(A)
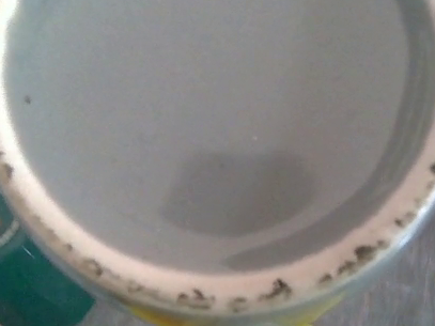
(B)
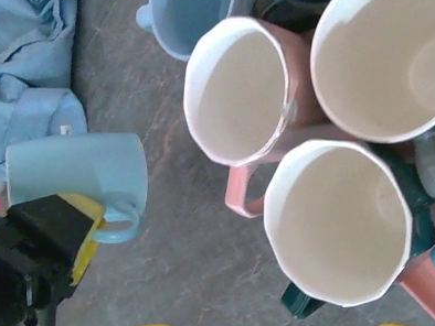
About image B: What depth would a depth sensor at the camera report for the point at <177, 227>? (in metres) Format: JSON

{"answer_m": 0.480}

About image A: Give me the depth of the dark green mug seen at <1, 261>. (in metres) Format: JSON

{"answer_m": 0.240}

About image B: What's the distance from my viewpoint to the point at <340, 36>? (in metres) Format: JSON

{"answer_m": 0.219}

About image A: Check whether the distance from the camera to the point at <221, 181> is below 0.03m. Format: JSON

{"answer": false}

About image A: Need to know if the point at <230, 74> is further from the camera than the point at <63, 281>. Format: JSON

{"answer": false}

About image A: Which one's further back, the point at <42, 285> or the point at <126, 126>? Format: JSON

{"answer": "point at <42, 285>"}

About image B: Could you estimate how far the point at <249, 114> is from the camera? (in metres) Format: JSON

{"answer_m": 0.267}

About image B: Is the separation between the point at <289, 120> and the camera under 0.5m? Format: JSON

{"answer": true}

